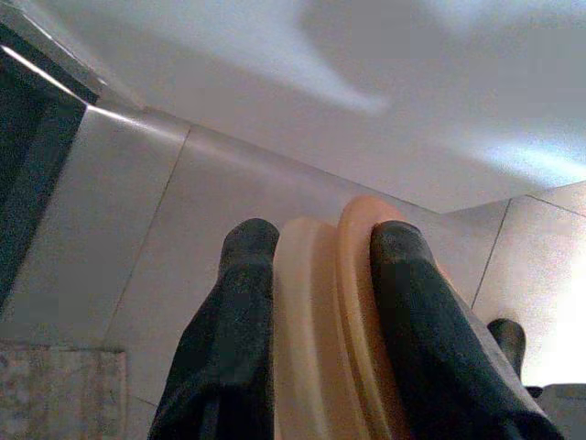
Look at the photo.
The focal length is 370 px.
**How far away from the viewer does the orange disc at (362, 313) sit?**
2.8 inches

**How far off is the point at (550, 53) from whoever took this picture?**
7.9 inches

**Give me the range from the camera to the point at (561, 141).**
11.0 inches

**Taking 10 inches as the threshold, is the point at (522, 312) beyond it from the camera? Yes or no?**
yes

